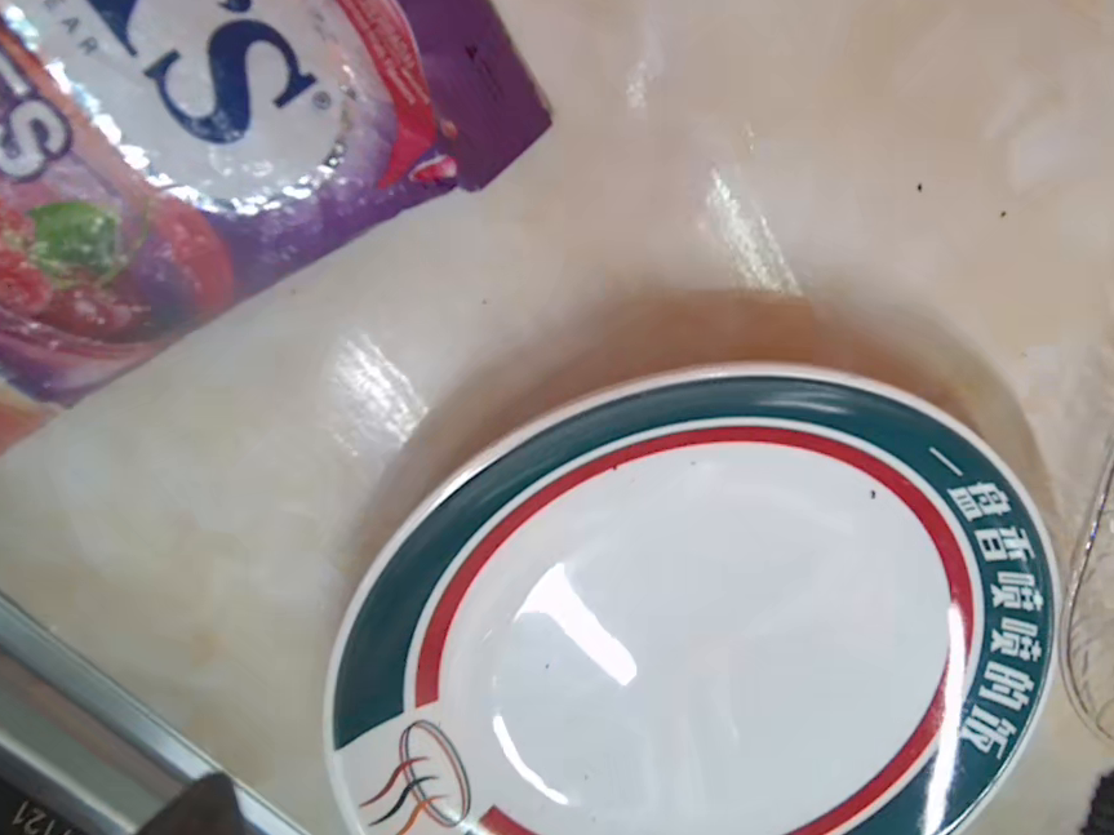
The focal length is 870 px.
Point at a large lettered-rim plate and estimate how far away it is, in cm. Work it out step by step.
Pixel: (692, 665)
Endpoints: (349, 820), (1035, 512)
Span in the image = sqrt((1035 - 349)^2 + (820 - 512)^2) = 752 px
Actual span: about 17.8 cm
Distance from the camera = focal length * actual span / span in the image = 870 * 17.8 / 752 = 20.6 cm
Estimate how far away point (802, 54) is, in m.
0.173
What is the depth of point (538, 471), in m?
0.186
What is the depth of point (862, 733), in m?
0.246
